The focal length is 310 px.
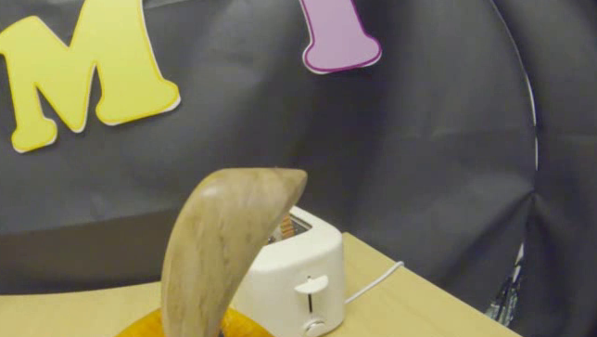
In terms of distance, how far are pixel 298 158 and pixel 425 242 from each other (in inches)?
15.01

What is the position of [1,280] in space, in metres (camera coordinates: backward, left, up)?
(-0.405, 0.663, -0.300)

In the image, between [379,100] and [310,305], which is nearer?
[310,305]

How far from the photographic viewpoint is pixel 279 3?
48.8cm

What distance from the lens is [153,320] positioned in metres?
0.10

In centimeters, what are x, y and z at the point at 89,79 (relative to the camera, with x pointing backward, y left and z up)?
(-42.7, 35.1, 19.3)

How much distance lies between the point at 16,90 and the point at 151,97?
0.986 feet

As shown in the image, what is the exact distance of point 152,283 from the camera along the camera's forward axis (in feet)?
1.66

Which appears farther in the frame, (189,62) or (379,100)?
(379,100)

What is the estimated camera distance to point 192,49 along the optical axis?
0.47m

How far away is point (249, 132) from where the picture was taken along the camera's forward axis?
511 millimetres

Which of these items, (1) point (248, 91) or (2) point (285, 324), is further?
(1) point (248, 91)

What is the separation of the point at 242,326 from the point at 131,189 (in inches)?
17.76

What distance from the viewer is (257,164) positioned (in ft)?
1.72

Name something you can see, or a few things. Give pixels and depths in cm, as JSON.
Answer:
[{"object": "toaster", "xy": [296, 285], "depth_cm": 31.4}, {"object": "wooden spoon", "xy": [217, 265], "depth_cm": 7.8}]

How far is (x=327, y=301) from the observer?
337mm

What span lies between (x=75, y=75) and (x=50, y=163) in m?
0.20

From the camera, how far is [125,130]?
17.89 inches
